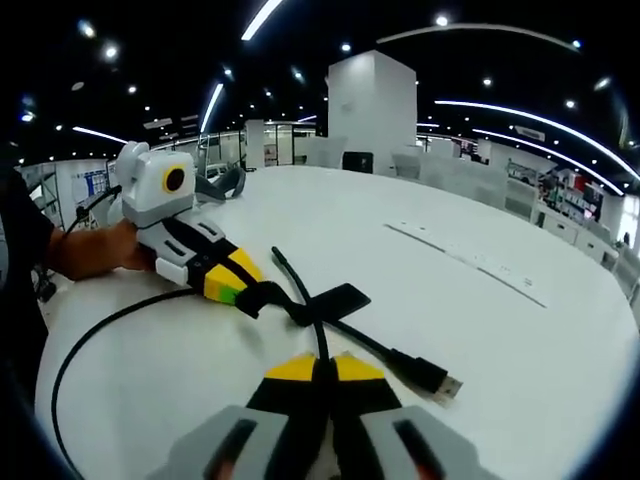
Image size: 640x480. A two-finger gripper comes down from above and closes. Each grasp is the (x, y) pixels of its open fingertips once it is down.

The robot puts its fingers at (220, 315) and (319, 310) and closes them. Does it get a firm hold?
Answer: Yes

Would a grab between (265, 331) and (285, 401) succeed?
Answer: No

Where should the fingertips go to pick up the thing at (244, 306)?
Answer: [[254, 345], [291, 288]]

